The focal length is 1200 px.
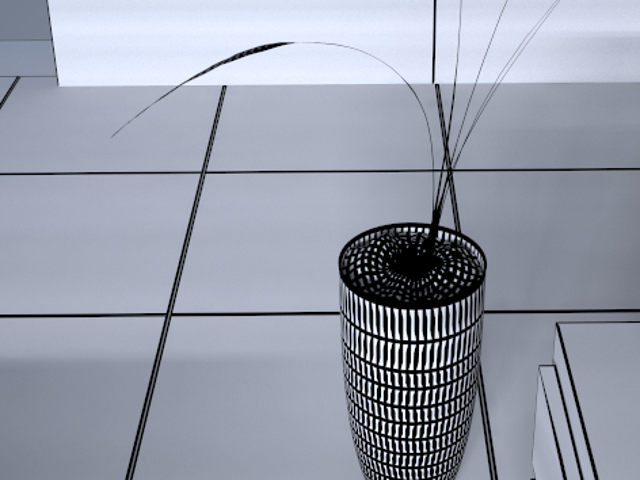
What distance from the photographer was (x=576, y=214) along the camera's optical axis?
2721mm

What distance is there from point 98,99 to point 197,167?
0.52 metres

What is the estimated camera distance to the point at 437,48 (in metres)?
3.31

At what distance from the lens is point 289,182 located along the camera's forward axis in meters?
2.89

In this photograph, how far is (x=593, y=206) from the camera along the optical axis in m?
2.75

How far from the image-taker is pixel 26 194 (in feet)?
9.41

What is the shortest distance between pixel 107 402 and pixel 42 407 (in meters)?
0.11

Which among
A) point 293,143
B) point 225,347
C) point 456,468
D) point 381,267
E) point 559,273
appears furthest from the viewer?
point 293,143

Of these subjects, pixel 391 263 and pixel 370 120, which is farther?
pixel 370 120

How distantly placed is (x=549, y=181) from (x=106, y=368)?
3.86 feet

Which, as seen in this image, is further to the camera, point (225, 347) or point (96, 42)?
point (96, 42)

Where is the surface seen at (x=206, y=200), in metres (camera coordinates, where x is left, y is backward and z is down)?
(0.27, -2.82, -0.10)

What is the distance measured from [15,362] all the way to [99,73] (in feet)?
4.21

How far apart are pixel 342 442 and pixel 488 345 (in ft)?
1.28

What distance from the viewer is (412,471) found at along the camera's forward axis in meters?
1.84

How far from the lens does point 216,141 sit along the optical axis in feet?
10.1

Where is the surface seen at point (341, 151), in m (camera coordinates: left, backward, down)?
(-0.05, -3.02, -0.23)

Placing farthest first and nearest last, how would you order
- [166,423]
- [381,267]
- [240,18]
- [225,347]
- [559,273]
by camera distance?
[240,18] > [559,273] > [225,347] > [166,423] > [381,267]

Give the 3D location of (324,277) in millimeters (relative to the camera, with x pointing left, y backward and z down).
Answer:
(-11, -2528, 77)

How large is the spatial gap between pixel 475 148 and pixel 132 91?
1.00 meters

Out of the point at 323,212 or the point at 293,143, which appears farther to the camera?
the point at 293,143

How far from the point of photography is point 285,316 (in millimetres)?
2410

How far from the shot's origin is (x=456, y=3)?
3.24m
